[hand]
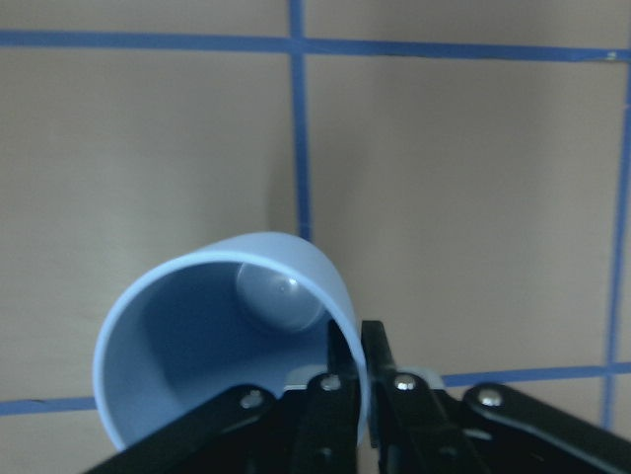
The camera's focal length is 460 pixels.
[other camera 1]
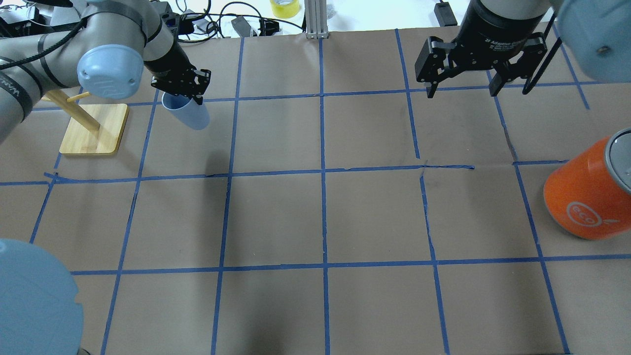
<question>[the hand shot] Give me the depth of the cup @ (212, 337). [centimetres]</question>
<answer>It's about 20.9 cm away.</answer>
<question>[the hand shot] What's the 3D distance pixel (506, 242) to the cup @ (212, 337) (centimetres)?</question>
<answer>Looks like 23.5 cm.</answer>
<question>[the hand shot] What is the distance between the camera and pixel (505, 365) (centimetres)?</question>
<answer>Around 36.1 cm.</answer>
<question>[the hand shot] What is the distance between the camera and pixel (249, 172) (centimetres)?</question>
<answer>Maybe 31.5 cm.</answer>
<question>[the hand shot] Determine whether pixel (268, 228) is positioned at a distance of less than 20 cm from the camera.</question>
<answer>no</answer>
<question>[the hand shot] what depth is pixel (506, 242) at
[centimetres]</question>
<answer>Depth: 34.5 cm.</answer>
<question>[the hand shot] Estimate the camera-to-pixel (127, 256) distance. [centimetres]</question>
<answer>Depth: 31.6 cm.</answer>
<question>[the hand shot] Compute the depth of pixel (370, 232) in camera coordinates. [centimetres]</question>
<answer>33.2 cm, roughly.</answer>
